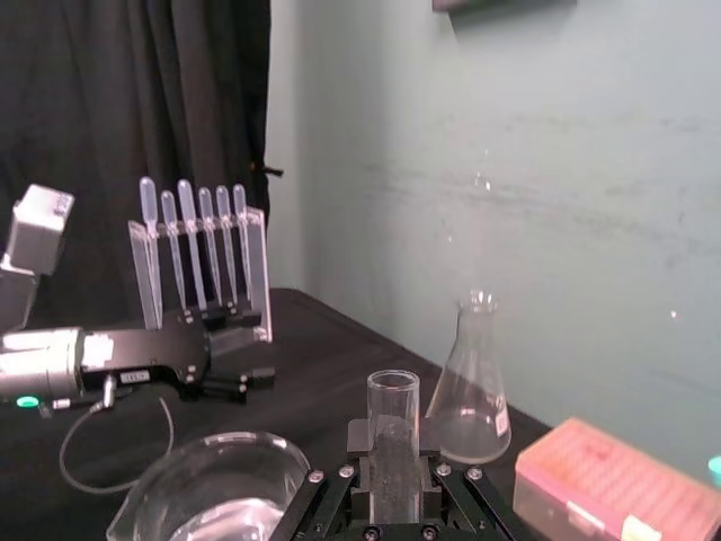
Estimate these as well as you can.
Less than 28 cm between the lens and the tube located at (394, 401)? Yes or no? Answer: yes
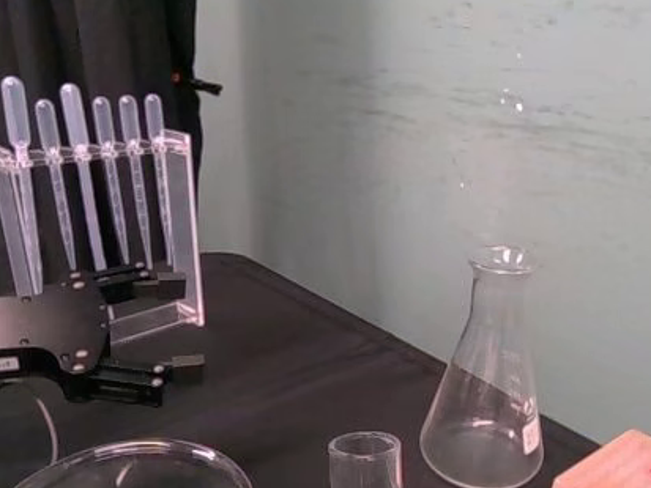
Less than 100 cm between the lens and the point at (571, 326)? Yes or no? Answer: yes
